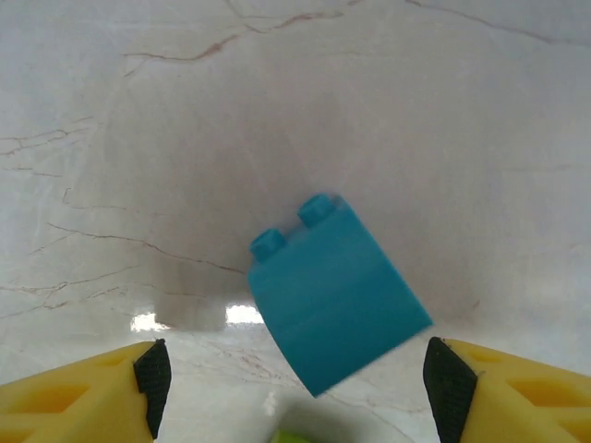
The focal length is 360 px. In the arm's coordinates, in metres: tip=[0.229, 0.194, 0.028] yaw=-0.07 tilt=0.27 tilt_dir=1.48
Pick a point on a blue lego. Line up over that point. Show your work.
Blue lego: at (335, 304)
Where the gripper would land: (297, 359)
Gap right in the image ≈ 0.009 m
Gap up in the image ≈ 0.020 m
Image right, in the arm's axes = (cos(yaw), sin(yaw)) = (cos(-0.07), sin(-0.07)) = (0.998, -0.070)
Image up, in the arm's axes = (-sin(yaw), cos(yaw)) = (0.070, 0.998)
Move = gap right · image right + gap up · image up = 0.009 · (0.998, -0.070) + 0.020 · (0.070, 0.998) = (0.010, 0.019) m
New position = tip + move = (0.229, 0.194) + (0.010, 0.019) = (0.239, 0.213) m
Length of the move = √(0.010² + 0.019²) = 0.021 m
Lined up already (within 0.02 m)? 0.021 ≥ 0.02, so no
